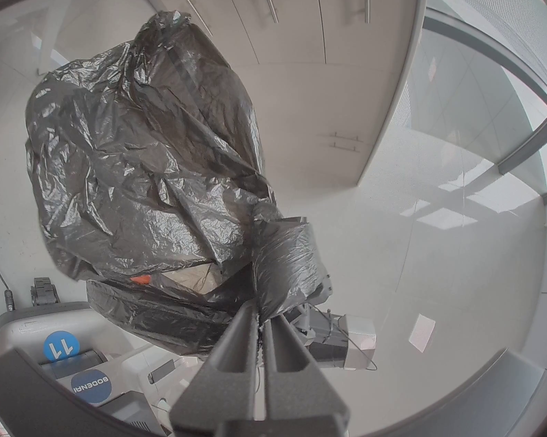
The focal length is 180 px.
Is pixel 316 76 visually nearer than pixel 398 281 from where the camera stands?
Yes

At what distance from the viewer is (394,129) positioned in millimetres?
1135

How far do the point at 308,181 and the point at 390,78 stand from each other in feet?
2.731

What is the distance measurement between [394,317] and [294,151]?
1.142 meters

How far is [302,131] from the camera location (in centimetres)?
79.1

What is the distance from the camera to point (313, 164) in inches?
42.35

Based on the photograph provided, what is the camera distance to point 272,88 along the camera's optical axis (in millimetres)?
581

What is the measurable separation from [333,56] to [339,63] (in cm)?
2.7

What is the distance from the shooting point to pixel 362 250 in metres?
1.004

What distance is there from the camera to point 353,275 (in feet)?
3.220

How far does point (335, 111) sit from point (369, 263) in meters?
0.831

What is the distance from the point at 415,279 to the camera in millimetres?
888

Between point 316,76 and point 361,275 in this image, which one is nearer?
point 316,76

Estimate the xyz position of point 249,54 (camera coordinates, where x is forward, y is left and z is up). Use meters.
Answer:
(0.443, 0.067, 0.535)

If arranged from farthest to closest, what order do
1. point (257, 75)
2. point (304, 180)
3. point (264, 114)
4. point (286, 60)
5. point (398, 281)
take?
point (304, 180)
point (398, 281)
point (264, 114)
point (257, 75)
point (286, 60)

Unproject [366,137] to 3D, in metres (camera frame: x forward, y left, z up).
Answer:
(0.671, -0.399, 0.336)

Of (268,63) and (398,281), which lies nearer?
(268,63)

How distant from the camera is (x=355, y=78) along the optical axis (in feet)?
1.402

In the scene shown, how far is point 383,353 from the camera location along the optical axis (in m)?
0.818

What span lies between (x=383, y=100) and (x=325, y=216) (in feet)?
2.428

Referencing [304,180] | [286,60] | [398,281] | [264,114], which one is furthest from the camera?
[304,180]

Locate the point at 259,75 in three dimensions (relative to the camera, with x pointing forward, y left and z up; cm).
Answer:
(53.0, 4.0, 51.4)

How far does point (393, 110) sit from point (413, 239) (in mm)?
808
